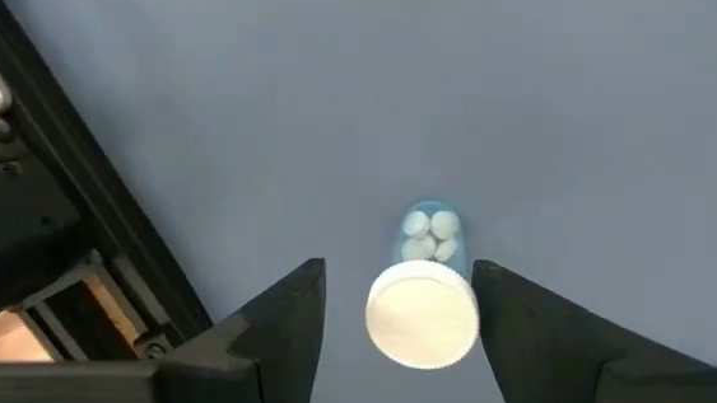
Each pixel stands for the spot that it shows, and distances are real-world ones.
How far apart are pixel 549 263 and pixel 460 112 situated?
6.6cm

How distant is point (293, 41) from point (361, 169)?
0.051 m

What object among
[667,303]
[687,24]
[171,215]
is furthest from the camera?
[171,215]

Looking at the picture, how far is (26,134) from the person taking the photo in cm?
15.6

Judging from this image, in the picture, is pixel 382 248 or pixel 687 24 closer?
pixel 687 24

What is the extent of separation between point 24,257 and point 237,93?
93 mm

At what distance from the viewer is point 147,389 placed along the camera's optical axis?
35 mm

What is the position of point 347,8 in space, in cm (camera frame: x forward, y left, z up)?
(13.7, 0.4, 6.4)

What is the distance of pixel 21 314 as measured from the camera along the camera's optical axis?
7.55 inches

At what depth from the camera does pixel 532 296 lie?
0.081m

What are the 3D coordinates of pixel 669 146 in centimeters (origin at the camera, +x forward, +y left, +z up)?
(13.1, -10.1, 1.8)

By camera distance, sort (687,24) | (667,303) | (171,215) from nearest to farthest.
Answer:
(687,24)
(667,303)
(171,215)

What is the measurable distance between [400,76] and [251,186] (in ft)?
0.239

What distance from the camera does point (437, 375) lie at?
179mm

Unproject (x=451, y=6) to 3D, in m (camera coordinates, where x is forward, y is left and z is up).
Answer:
(0.131, -0.030, 0.062)

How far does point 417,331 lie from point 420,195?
6.7 cm

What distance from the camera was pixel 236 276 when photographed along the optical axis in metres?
0.183

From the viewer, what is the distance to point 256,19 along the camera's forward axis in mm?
145

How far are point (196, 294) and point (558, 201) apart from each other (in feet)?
0.519

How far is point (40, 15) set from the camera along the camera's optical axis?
0.161 metres

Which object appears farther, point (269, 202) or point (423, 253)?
point (269, 202)

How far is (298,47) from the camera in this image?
5.70 inches

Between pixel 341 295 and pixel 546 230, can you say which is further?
pixel 341 295
